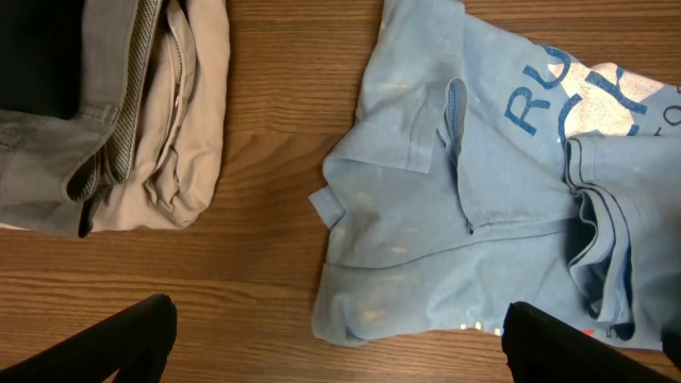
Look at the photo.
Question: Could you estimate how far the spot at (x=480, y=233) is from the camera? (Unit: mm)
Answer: 254

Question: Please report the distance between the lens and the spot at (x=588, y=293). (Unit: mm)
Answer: 258

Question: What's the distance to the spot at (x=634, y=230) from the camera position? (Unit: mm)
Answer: 246

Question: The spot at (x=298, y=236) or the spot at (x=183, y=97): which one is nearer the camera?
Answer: spot at (x=183, y=97)

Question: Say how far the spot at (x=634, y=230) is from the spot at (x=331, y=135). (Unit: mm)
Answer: 233

